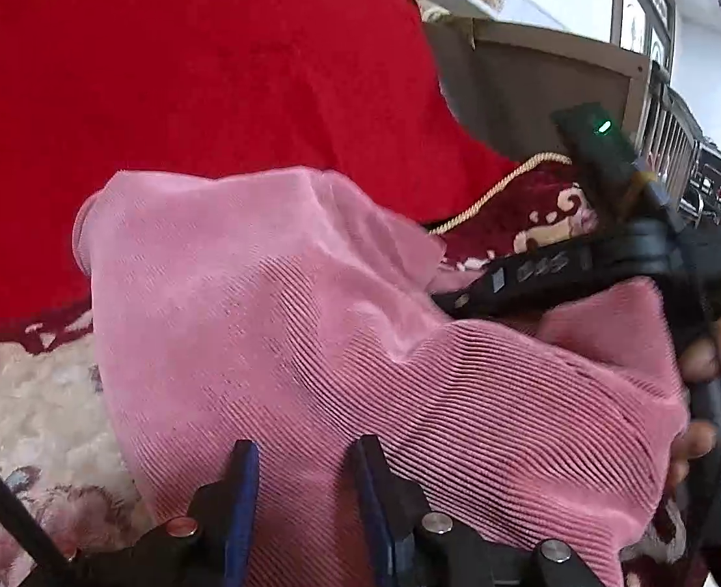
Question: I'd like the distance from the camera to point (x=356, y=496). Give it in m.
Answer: 0.100 m

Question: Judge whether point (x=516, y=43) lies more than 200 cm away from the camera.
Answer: no

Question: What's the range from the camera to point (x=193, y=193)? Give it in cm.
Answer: 19.1 cm

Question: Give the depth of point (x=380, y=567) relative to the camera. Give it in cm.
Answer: 6.9 cm

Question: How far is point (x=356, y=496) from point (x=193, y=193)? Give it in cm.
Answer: 16.5 cm

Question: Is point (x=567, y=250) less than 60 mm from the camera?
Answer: no

